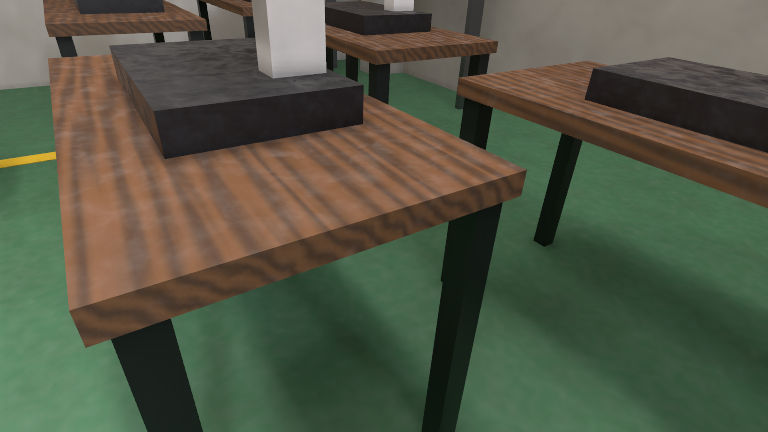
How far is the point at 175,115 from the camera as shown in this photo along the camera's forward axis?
68.6 cm

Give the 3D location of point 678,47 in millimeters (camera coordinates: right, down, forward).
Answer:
(1722, -985, 2529)

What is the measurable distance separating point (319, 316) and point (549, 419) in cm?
77.0

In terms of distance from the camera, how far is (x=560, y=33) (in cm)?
311.1

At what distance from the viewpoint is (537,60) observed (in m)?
3.322

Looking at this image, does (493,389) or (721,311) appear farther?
(721,311)

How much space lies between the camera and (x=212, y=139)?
73.5cm

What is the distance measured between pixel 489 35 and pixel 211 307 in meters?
3.185

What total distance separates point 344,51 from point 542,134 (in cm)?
192.8

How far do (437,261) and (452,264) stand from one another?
3.136 ft

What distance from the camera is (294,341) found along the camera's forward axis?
138.6cm

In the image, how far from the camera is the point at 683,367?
1.362 m

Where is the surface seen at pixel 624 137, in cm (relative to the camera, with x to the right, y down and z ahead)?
(51.7, -16.9, 92.9)

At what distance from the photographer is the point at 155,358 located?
50.7 cm

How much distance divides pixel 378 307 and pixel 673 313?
1075 millimetres

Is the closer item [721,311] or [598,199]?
[721,311]

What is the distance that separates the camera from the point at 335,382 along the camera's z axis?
1.260m

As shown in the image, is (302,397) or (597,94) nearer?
(597,94)

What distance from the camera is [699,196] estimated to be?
2.410 metres

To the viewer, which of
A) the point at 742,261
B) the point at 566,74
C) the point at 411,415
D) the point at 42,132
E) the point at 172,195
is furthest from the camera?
the point at 42,132

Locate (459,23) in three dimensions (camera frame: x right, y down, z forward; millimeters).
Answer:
(677, -1727, 3880)

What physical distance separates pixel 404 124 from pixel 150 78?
501mm

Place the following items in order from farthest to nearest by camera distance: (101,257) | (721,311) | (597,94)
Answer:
(721,311), (597,94), (101,257)
